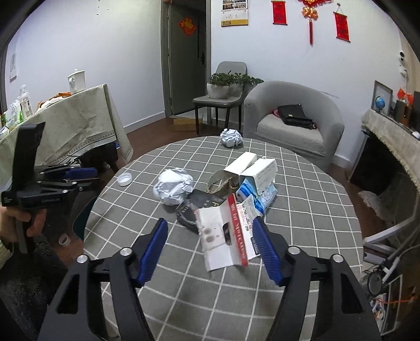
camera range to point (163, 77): 205.2 cm.
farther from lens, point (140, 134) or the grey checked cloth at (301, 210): Point (140, 134).
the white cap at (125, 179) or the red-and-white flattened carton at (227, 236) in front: The red-and-white flattened carton.
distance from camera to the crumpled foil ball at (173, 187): 22.5 cm.
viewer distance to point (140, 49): 151.0 cm.
